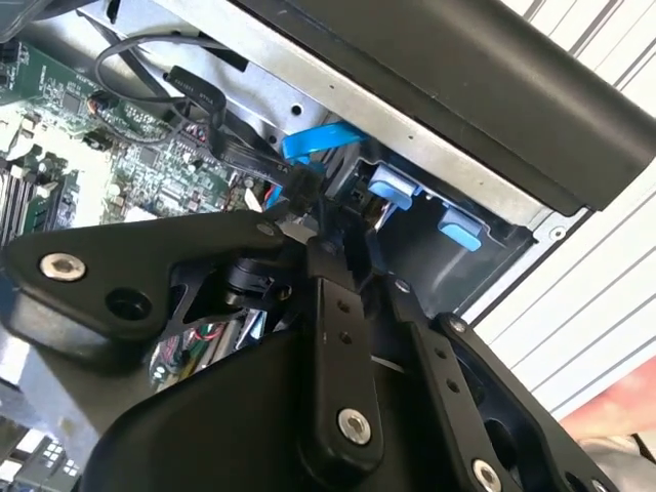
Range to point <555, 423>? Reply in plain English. Around 0.092 m.
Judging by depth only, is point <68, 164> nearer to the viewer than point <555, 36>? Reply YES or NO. NO
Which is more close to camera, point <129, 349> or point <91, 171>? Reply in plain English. Point <129, 349> is closer to the camera.
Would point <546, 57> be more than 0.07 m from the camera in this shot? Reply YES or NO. YES
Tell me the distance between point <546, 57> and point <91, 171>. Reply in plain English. Around 0.305 m, point to point.
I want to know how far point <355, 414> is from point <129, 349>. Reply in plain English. Estimated: 0.039 m.
